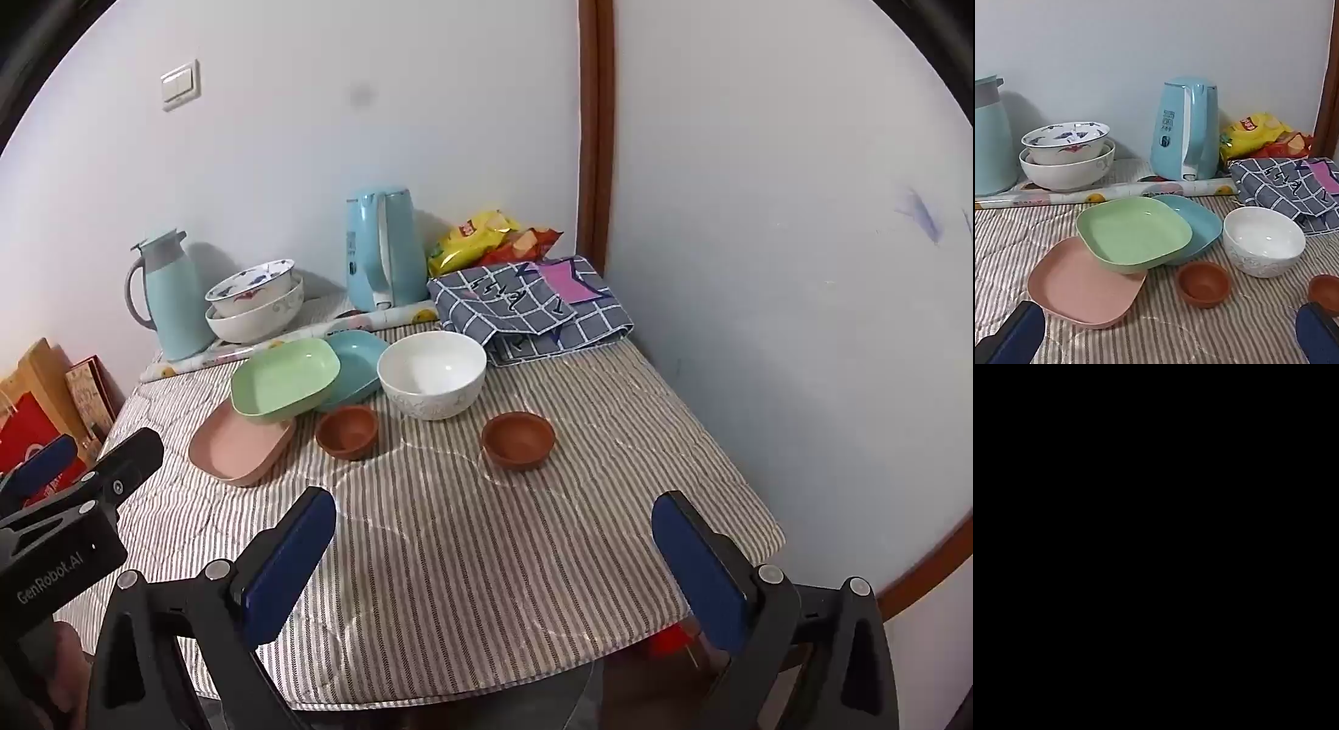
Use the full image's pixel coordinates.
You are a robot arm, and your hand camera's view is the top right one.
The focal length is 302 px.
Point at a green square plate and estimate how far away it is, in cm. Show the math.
Location: (1135, 233)
Edges: (1087, 247), (1185, 218)
Span in the image = √((1185 − 1087)² + (247 − 218)²) = 102 px
Real span ≈ 13.9 cm
Distance = focal length × real span ÷ span in the image = 302 × 13.9 ÷ 102 = 41.2 cm
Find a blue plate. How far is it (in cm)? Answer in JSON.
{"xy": [1201, 223], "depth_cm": 48.5}
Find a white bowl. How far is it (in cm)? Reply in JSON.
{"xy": [1263, 242], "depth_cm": 44.4}
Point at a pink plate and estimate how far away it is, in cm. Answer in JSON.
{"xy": [1084, 285], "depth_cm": 37.4}
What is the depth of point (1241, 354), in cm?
30.8
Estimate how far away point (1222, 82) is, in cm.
65.3
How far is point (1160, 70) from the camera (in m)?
0.610
